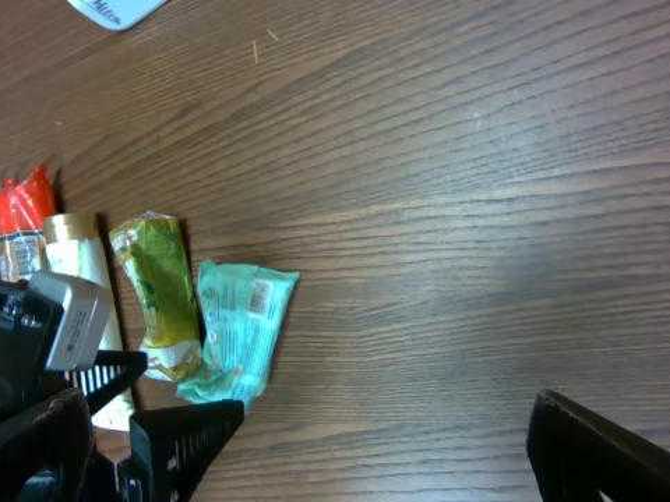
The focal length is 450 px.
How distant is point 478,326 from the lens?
0.319 meters

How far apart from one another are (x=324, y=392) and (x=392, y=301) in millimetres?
93

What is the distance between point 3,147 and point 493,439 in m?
0.570

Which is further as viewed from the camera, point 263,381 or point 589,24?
point 263,381

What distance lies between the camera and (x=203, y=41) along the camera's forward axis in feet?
1.274

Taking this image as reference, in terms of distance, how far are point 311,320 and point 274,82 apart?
19.5 centimetres

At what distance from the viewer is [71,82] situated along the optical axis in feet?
1.463

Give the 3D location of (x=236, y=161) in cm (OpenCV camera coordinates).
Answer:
(-8.4, -7.7, 38.1)

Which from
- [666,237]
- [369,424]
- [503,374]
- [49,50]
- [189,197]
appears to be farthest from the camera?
[49,50]

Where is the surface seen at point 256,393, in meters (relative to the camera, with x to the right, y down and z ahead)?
(-0.062, 0.111, 0.349)

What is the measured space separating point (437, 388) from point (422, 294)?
0.068 m

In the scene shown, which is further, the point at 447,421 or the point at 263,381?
the point at 263,381

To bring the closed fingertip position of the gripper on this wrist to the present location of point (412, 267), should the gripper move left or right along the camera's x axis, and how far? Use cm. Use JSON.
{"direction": "right", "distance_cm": 6.2}

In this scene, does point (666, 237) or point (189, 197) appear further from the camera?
point (189, 197)

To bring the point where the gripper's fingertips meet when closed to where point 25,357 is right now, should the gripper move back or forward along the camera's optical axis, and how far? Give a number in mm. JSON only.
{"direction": "forward", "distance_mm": 124}

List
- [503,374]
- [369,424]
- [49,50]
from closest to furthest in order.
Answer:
[503,374], [369,424], [49,50]

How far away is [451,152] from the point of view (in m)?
0.321

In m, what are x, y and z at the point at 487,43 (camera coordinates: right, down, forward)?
(0.103, -0.140, 0.310)

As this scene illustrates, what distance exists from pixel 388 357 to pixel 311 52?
24.4cm

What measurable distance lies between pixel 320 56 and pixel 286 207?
0.395 feet

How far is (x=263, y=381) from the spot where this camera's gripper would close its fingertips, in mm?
269

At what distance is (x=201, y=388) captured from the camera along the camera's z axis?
366mm

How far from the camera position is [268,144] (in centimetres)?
37.0

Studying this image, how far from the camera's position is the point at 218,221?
0.389 metres

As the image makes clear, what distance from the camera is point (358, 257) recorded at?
347 millimetres

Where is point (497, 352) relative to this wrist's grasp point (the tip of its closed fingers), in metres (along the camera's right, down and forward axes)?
(0.116, 0.034, 0.220)

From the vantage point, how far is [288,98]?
362 mm
